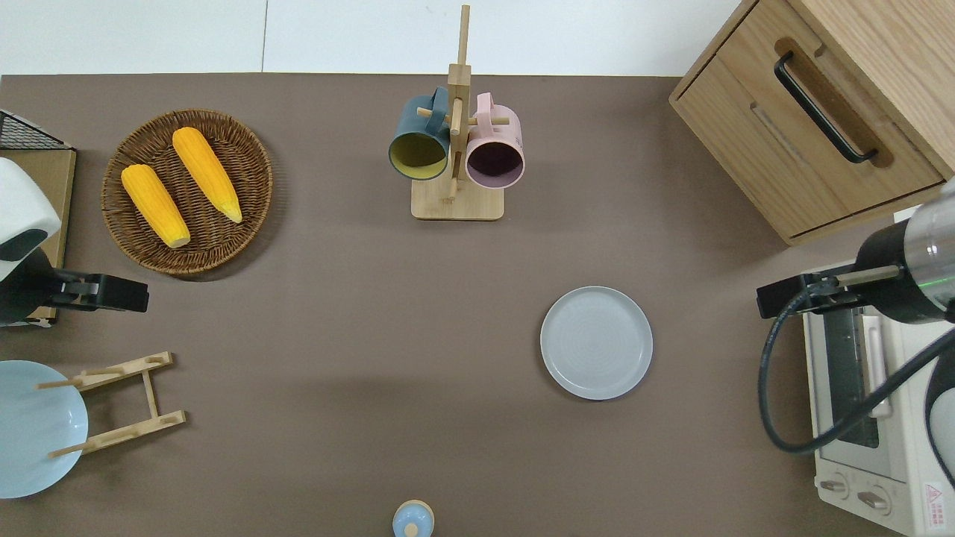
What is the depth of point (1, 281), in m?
0.380
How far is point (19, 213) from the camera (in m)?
0.354
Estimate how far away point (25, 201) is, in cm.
35.9
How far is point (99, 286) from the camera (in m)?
0.439
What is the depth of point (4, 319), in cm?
40.2
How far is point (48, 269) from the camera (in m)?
0.420
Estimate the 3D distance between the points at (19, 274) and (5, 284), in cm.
1.3
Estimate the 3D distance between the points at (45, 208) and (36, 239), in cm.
2.3
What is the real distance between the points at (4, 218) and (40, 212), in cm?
2.0
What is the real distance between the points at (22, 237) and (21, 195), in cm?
3.0
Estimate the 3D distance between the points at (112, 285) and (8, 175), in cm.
12.1
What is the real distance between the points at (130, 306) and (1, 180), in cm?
15.1
